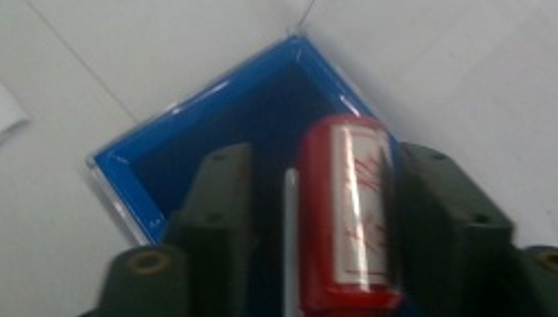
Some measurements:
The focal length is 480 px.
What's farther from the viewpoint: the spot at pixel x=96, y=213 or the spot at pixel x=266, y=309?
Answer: spot at pixel x=96, y=213
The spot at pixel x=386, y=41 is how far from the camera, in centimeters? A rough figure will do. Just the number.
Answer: 19
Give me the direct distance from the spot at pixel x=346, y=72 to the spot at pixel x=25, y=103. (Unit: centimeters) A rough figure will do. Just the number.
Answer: 12
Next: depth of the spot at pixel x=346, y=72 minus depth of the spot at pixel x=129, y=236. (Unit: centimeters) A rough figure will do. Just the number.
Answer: 3
